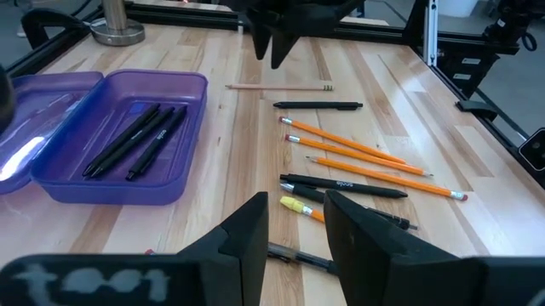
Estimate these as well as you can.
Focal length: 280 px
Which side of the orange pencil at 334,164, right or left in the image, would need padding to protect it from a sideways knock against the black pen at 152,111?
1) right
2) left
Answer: 2
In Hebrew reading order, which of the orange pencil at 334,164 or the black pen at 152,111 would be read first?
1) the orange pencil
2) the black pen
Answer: 1
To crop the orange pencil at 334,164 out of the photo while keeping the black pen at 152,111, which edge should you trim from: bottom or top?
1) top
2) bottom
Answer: 2
